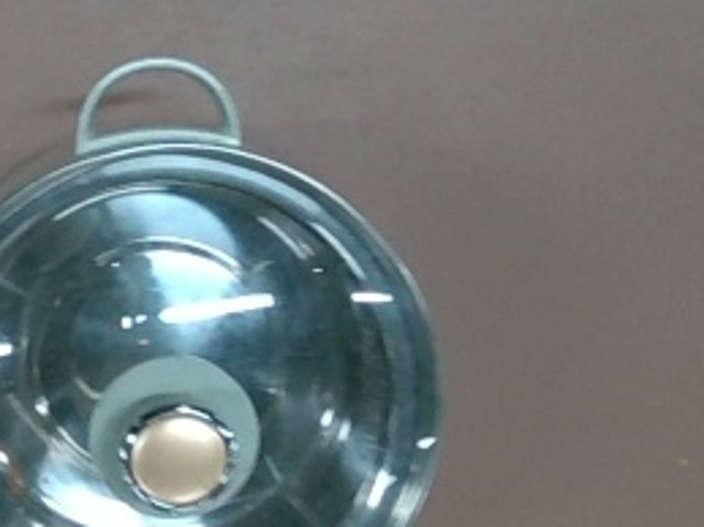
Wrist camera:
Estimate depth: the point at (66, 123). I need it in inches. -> 21.7
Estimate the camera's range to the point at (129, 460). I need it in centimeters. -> 39.9
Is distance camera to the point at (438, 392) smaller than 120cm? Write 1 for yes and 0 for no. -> 1
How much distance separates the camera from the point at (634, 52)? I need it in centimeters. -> 62.1
